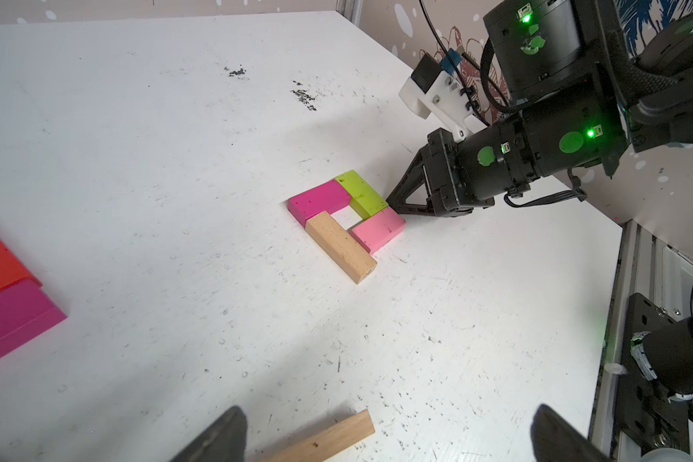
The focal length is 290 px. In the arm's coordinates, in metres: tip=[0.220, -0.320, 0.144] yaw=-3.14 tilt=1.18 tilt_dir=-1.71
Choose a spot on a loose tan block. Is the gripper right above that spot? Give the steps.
Loose tan block: pixel (311, 453)
Where the gripper would land: (330, 458)
Error right in the picture ~ -0.012 m
Error up in the picture ~ 0.002 m
Picture right, in the arm's axes = (cos(yaw), sin(yaw)) = (cos(-3.14), sin(-3.14)) = (-1.000, -0.002)
Picture up, in the arm's axes = (-sin(yaw), cos(yaw)) = (0.002, -1.000)
Move = error right * picture right + error up * picture up = -0.012 * (-1.000, -0.002) + 0.002 * (0.002, -1.000) = (0.012, -0.002) m
Target = tip + move = (0.220, -0.320) + (0.012, -0.002) = (0.232, -0.322) m
Distance to move = sqrt(0.012**2 + (-0.002)**2) = 0.012 m
Lined up (within 0.02 m)? 0.012 < 0.02, so yes
